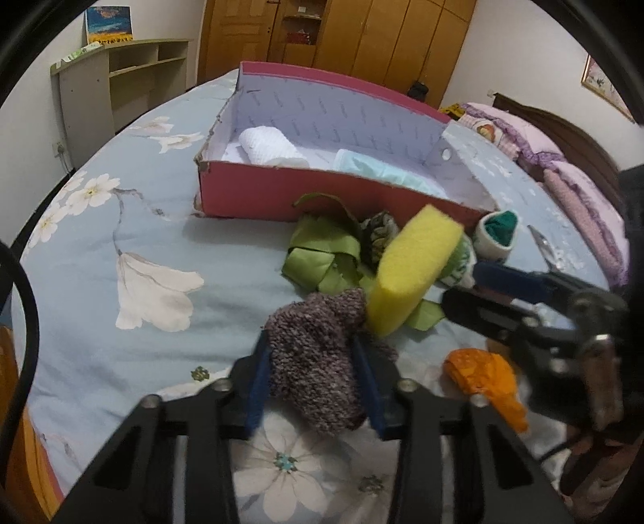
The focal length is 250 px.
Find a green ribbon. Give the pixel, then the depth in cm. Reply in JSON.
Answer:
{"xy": [322, 254], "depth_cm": 14.9}

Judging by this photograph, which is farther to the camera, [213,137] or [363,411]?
[213,137]

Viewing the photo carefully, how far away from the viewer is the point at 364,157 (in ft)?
0.714

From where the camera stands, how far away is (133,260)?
5.29 inches

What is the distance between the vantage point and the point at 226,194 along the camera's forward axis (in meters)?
0.154

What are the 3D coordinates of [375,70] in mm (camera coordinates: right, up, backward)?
(705, 2262, -1962)

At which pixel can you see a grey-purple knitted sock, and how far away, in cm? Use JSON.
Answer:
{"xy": [317, 355], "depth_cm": 10.4}

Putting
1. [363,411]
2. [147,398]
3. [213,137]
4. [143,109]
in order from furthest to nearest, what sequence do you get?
1. [143,109]
2. [213,137]
3. [363,411]
4. [147,398]

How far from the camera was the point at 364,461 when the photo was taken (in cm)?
9.9

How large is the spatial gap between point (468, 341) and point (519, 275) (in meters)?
0.067

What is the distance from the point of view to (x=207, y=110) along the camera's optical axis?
314mm

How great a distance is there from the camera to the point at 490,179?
45.8 cm

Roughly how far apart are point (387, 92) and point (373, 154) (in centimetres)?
8.9

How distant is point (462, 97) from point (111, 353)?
10.631 feet

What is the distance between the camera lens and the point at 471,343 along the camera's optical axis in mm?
157

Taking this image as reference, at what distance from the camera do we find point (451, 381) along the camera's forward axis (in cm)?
13.2

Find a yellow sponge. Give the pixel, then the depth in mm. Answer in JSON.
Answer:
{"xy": [414, 273], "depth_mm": 98}

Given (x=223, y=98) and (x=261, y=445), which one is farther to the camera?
(x=223, y=98)

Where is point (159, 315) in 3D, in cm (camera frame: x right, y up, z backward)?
(-8.6, -2.3, -12.0)

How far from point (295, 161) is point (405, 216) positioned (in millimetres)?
105
